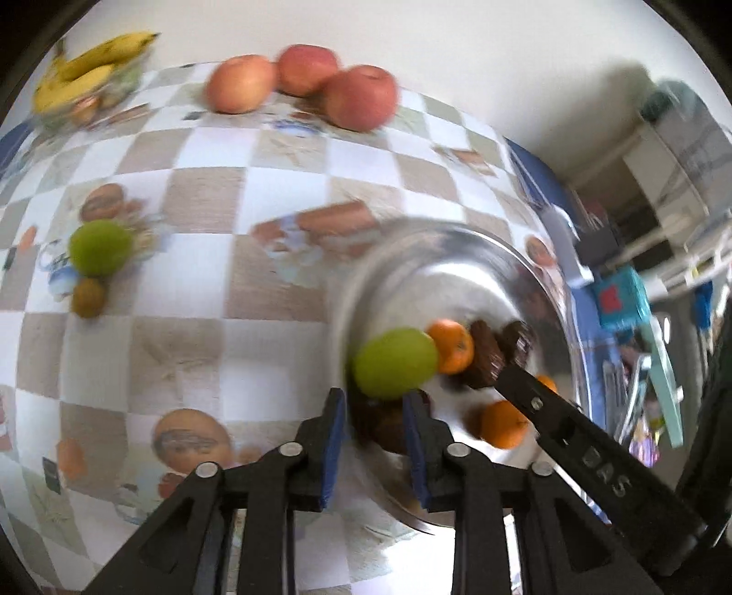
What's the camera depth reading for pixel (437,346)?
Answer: Looks like 17.4 centimeters.
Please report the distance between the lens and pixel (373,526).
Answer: About 14.9 centimeters.
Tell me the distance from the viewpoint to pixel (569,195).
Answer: Pixel (569,195) sits about 45.0 centimeters away.
